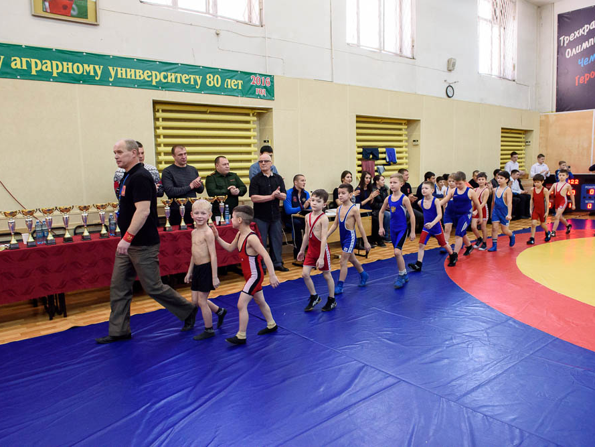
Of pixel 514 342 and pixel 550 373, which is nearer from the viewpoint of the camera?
pixel 550 373

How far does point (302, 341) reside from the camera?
4227 mm

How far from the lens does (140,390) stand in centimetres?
335

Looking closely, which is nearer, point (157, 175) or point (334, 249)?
point (157, 175)

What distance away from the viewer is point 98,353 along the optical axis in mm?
4030

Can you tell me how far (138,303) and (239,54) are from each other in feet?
15.6

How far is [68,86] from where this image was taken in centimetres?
609

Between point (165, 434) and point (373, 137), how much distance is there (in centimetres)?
900

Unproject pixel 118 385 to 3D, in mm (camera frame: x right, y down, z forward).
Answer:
(-1405, 1273, 3426)

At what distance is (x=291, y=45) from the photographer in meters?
8.61

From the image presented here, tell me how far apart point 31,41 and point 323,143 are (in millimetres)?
5327

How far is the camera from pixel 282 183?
23.4ft

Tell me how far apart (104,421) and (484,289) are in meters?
4.82

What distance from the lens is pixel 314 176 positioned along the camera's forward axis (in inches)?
355

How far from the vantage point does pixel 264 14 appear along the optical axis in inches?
320

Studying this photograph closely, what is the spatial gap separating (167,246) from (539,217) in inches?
293

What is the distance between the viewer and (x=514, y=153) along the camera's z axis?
522 inches

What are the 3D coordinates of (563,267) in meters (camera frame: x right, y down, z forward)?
(4.20, 0.69, 6.93)

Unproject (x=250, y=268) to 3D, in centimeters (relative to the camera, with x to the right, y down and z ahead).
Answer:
(-45, 43, 421)

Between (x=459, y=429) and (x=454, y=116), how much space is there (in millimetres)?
10957

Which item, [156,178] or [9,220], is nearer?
[9,220]

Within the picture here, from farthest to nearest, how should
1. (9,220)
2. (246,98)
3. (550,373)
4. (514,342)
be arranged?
(246,98) → (9,220) → (514,342) → (550,373)

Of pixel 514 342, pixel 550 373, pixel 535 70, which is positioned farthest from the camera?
pixel 535 70
